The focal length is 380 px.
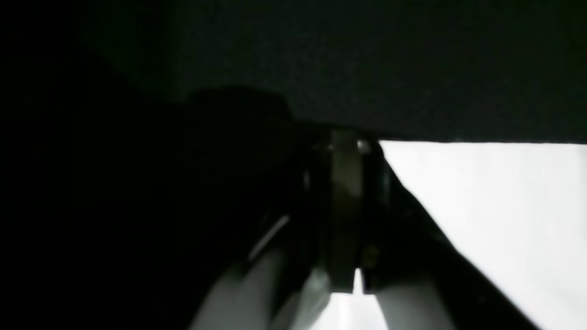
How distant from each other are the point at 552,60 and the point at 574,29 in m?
0.024

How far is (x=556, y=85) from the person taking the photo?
0.585 feet

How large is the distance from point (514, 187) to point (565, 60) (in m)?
0.073

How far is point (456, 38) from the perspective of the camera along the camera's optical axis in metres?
0.163

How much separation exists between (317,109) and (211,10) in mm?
51

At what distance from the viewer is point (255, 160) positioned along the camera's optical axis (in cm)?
14.2

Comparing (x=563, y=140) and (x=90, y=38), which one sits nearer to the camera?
(x=90, y=38)

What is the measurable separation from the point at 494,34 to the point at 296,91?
0.100 meters

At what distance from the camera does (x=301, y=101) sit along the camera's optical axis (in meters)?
0.146

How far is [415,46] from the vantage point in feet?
0.517

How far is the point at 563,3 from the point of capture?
0.590ft

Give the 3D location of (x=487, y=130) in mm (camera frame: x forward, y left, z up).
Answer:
(167, -90, 16)

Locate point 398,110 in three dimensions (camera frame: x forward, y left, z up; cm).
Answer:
(15.6, -4.4, 2.3)

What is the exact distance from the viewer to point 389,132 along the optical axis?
15.4cm

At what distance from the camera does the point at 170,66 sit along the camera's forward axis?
135mm

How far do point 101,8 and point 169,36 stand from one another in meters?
0.021

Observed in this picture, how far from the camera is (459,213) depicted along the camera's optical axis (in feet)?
0.529

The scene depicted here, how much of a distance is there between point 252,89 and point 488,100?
0.108 metres

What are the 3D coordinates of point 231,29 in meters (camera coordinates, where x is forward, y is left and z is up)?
(0.140, 0.021, 0.048)
